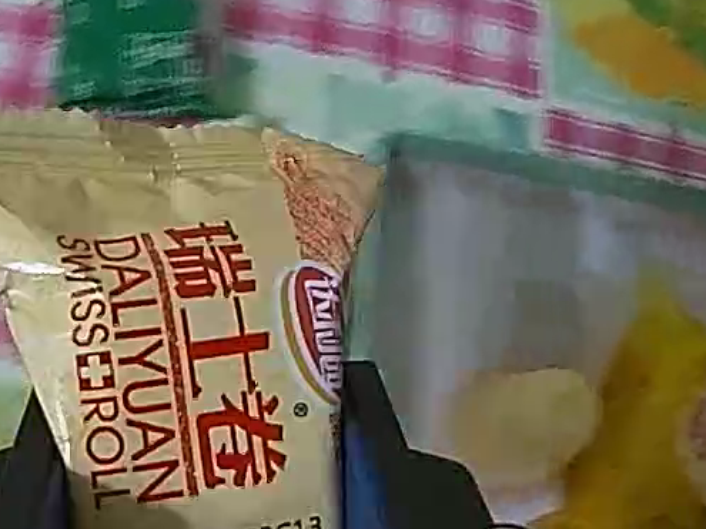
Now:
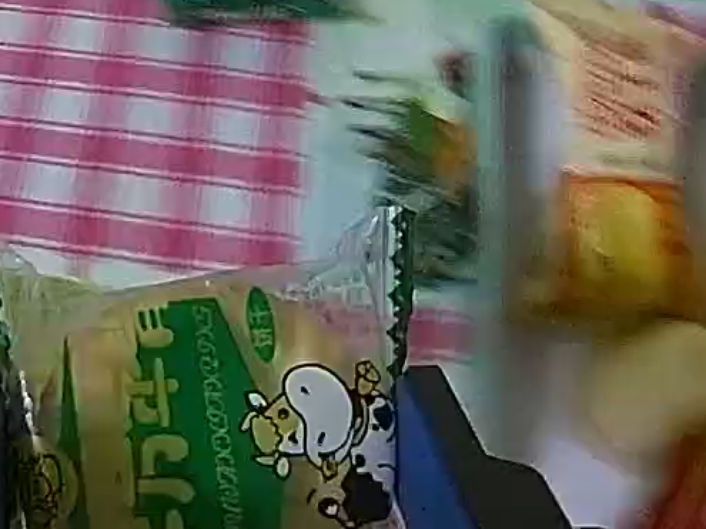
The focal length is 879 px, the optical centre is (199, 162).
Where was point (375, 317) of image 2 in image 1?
moved
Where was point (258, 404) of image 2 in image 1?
moved
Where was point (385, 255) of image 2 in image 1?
moved
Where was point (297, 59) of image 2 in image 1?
hidden
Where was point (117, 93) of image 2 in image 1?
hidden
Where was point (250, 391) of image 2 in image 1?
moved
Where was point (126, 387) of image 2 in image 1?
out of view
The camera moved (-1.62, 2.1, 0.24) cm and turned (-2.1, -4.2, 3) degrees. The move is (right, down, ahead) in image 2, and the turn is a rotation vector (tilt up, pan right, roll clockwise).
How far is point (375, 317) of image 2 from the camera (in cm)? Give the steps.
Same point in image 1: it moved, so can't triangulate
Depth by eye ≈ 11.3 cm
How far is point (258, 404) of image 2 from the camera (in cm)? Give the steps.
Same point in image 1: it moved, so can't triangulate
Depth by eye ≈ 10.6 cm
